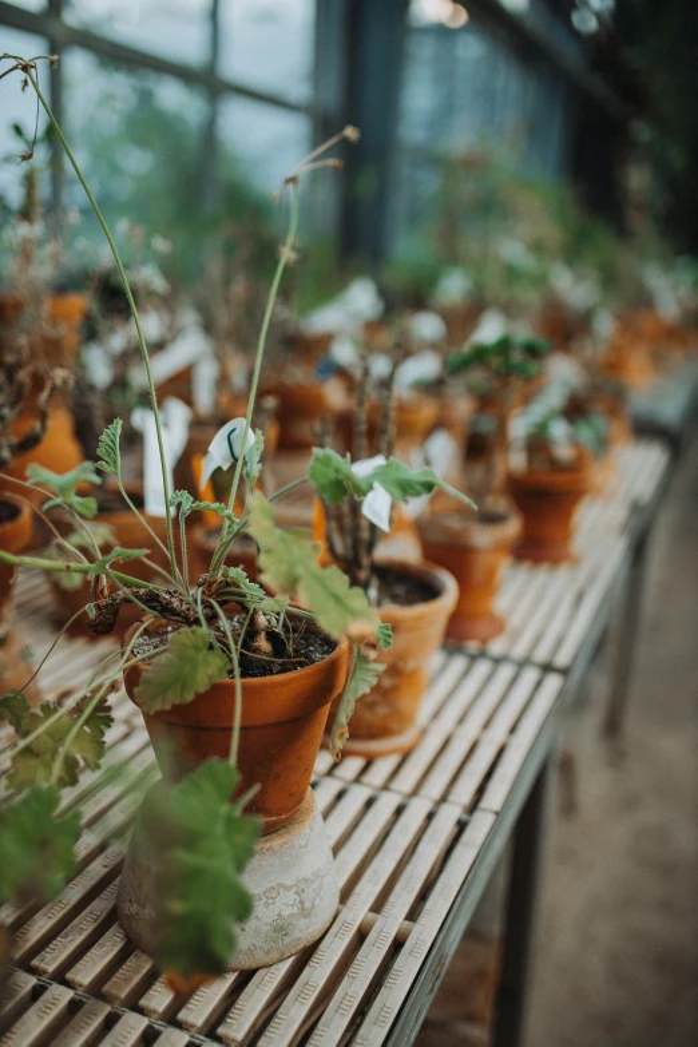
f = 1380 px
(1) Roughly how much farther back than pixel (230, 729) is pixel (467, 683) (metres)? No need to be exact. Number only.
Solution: 0.36
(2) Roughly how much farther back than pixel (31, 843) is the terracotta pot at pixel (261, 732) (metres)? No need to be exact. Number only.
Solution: 0.11
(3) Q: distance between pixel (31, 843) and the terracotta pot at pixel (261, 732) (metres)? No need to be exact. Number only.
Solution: 0.16
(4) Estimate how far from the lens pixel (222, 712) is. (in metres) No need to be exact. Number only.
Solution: 0.75
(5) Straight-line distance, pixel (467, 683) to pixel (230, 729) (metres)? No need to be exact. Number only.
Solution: 0.40
